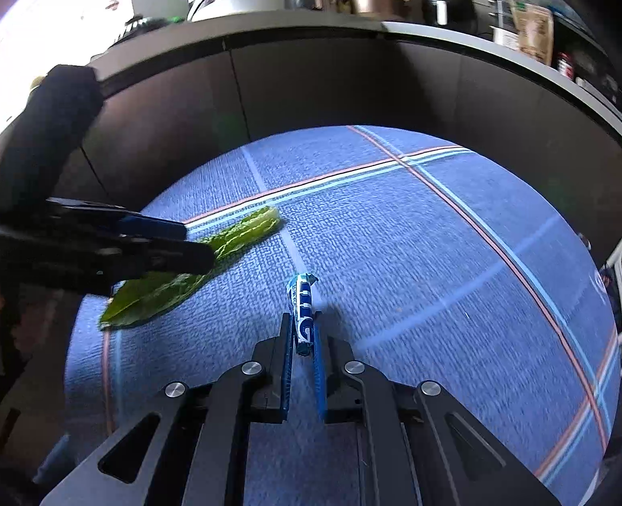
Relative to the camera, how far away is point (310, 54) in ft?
1.662

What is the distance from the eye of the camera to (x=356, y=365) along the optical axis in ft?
0.259

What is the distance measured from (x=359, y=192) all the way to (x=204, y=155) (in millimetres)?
386

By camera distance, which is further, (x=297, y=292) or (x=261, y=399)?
(x=297, y=292)

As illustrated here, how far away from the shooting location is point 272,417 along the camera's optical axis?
0.064 m

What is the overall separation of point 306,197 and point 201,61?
39.6 cm

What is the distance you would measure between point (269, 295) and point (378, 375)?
0.332ft

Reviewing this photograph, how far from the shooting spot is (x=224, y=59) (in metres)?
0.367

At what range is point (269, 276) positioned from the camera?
17.0 centimetres

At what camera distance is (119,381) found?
0.384 ft

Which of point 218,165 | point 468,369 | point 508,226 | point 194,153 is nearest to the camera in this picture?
point 468,369

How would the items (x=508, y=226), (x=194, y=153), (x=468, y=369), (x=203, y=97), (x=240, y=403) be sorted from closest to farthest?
(x=240, y=403), (x=468, y=369), (x=508, y=226), (x=203, y=97), (x=194, y=153)

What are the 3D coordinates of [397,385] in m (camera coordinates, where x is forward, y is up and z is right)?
(0.072, -0.045, 0.030)

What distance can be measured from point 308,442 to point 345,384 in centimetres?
5.9

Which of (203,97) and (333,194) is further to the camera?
(203,97)

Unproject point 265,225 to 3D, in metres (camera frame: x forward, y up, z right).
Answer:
(0.194, 0.022, -0.036)

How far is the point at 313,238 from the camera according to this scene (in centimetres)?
19.0

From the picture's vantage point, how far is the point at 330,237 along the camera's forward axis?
0.190m

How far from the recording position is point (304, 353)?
11.0 cm

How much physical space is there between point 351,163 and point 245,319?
20.0cm

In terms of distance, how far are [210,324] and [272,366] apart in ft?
0.278

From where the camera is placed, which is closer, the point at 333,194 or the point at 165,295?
the point at 165,295

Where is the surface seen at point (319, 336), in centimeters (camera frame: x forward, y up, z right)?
(9.9, -3.5, 0.4)
